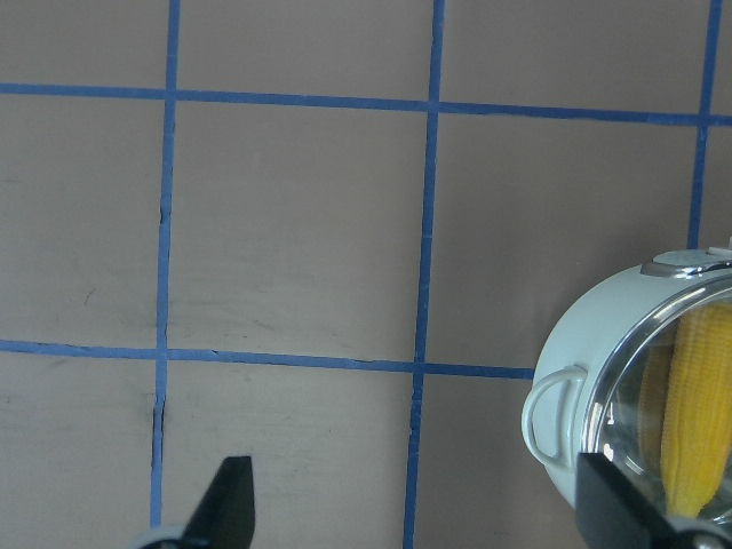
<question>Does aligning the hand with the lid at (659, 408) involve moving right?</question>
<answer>Yes.</answer>
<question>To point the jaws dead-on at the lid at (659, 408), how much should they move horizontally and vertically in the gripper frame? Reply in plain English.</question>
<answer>The gripper should go 0.232m right and 0.084m down.</answer>
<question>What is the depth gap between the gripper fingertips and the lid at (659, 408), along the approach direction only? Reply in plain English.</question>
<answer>Estimated 0.277m.</answer>
